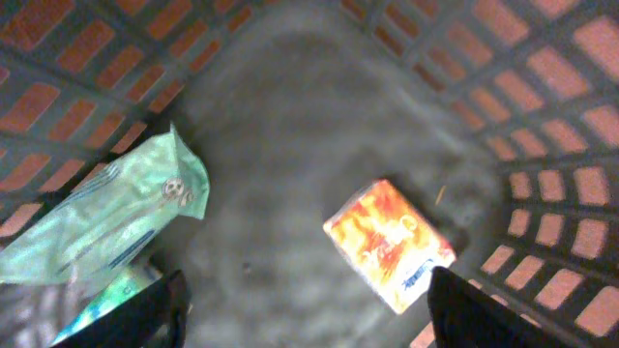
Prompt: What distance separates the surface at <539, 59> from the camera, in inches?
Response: 5.3 in

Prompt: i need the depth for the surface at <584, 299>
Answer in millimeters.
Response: 148 mm

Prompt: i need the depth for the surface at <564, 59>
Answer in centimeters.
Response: 12.8 cm

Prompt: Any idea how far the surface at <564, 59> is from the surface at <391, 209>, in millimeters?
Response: 118 mm

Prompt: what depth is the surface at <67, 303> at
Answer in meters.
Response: 0.228 m

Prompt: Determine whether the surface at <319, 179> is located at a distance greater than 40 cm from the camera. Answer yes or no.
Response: no

